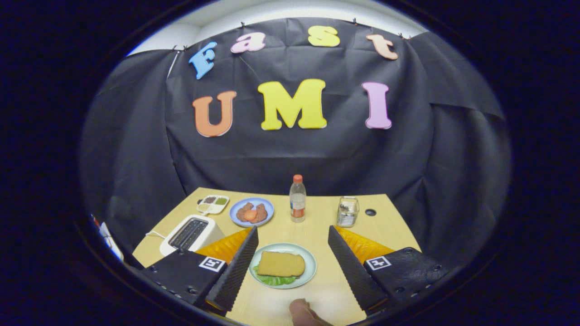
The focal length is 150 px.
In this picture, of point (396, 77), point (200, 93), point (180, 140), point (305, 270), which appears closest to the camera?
point (305, 270)

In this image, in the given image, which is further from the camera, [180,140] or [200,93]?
[180,140]

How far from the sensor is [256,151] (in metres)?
0.817

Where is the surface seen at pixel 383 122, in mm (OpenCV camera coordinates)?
(494, -273, 664)

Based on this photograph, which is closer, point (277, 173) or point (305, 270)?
point (305, 270)

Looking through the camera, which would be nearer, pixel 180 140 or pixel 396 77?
pixel 396 77

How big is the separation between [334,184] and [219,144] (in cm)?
75.1

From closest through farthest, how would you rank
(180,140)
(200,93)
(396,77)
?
(396,77), (200,93), (180,140)

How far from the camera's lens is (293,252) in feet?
1.254

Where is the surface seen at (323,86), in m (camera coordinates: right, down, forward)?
(0.151, -0.475, 0.645)

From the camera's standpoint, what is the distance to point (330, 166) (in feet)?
2.638

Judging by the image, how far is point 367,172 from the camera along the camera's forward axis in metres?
0.795

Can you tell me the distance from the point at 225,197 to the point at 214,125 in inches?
19.64

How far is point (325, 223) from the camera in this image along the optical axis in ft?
1.757

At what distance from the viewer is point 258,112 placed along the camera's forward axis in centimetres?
73.3

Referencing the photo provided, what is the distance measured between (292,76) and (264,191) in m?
0.800

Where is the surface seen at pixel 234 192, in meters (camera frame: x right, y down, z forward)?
(-0.346, 0.179, 0.790)

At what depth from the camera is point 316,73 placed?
61.7 centimetres

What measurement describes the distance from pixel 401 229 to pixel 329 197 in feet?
1.358

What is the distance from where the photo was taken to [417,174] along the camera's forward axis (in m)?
0.704

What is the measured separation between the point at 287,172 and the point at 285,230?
0.411m

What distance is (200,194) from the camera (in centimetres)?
76.4

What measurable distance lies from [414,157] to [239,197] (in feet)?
3.633
